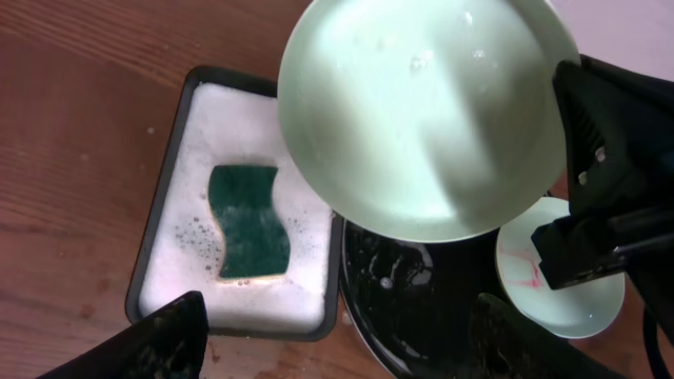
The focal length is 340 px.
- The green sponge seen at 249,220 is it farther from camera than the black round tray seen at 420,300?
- no
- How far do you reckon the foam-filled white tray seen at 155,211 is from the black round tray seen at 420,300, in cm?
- about 30.6 cm
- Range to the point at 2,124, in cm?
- about 32.2 cm
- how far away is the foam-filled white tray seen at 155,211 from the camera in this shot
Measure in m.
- about 0.329 m
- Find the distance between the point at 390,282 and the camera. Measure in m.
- about 0.400 m
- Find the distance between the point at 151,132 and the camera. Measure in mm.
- about 364 mm
